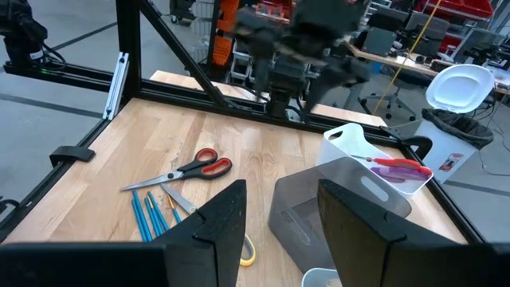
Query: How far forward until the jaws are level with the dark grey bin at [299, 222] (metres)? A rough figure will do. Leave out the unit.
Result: 0.20
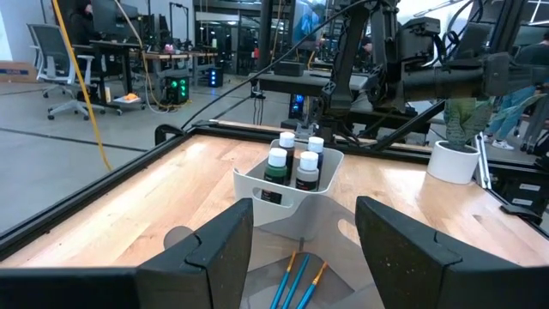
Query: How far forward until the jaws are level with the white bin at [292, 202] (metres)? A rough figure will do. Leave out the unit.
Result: 0.22
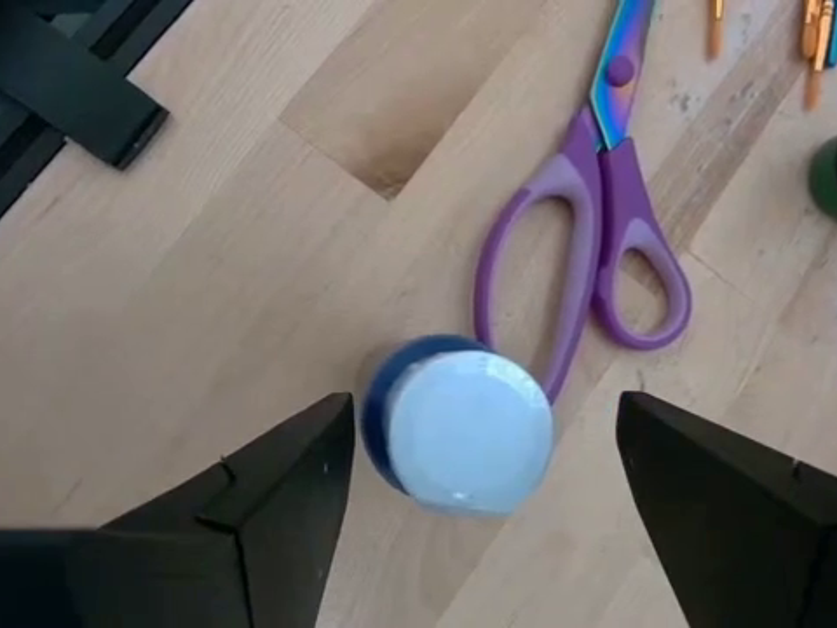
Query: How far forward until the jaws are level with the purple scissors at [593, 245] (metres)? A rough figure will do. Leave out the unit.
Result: 0.09
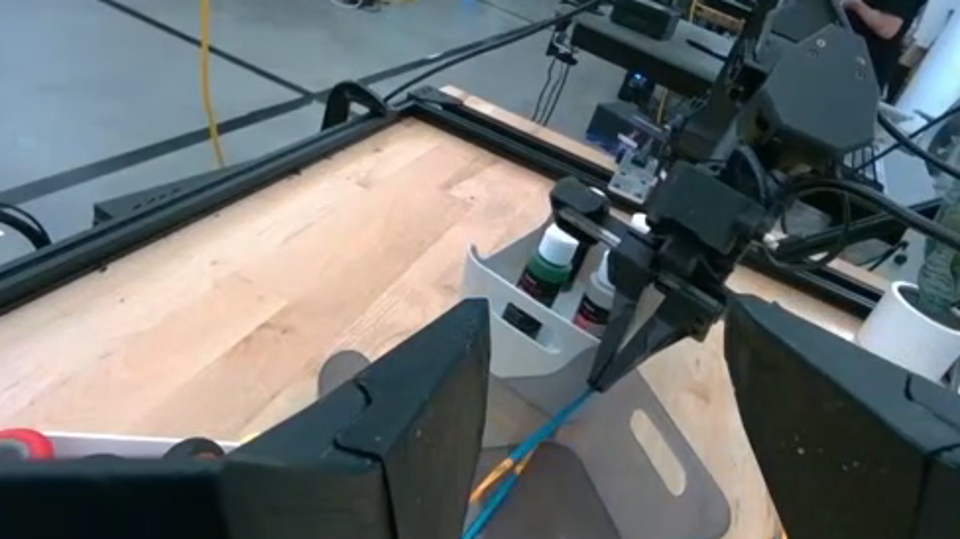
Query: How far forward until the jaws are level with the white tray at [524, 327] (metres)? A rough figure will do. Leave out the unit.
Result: 0.29
